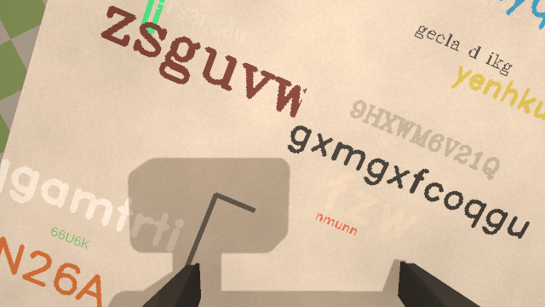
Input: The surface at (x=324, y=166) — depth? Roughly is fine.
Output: 94 millimeters
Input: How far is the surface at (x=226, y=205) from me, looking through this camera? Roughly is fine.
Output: 97 millimeters
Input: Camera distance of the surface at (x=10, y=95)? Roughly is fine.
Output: 94 millimeters
